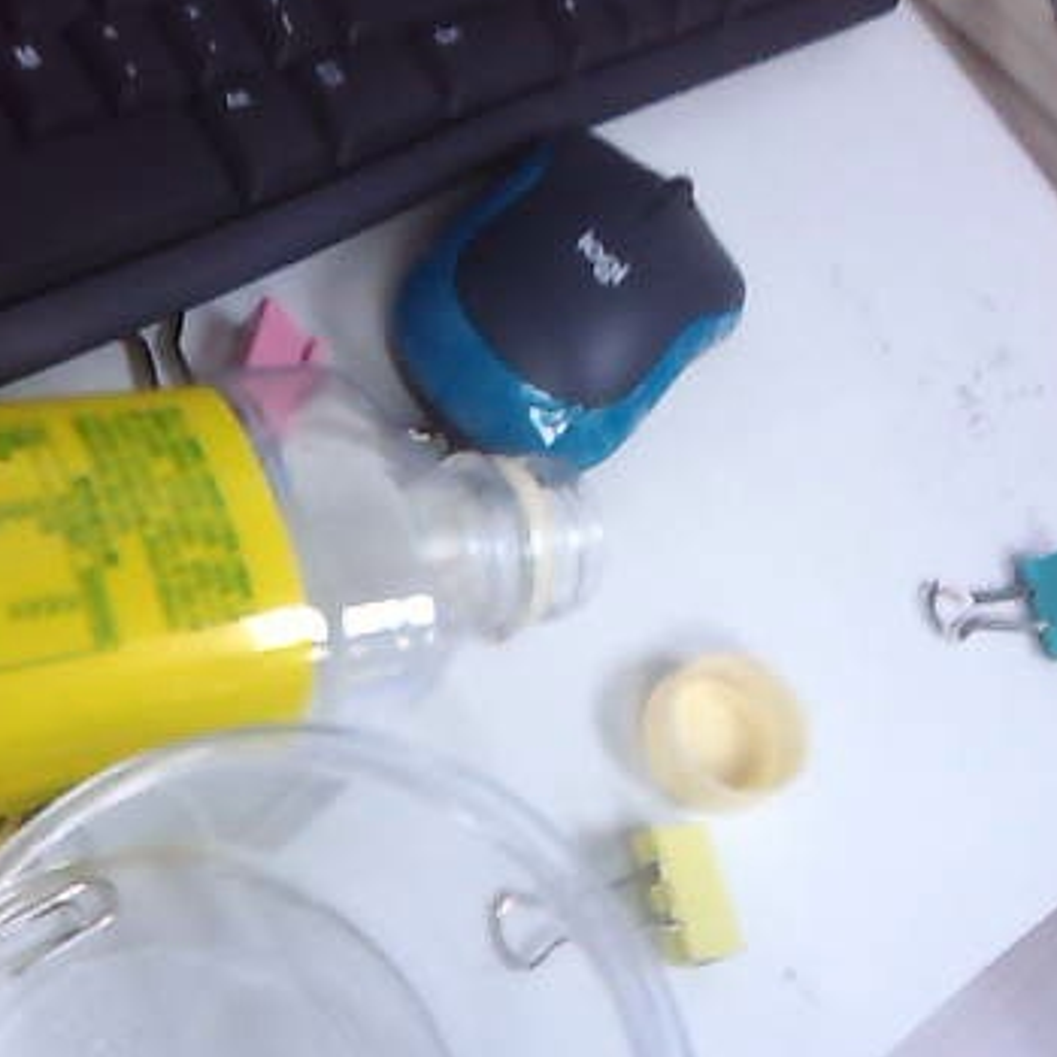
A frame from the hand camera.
What is the distance between the camera and the yellow clip? (Unit: inches) ~10.0 inches.
What's your best estimate of how long the yellow clip is? (Unit: inches) ~1.0 inches.
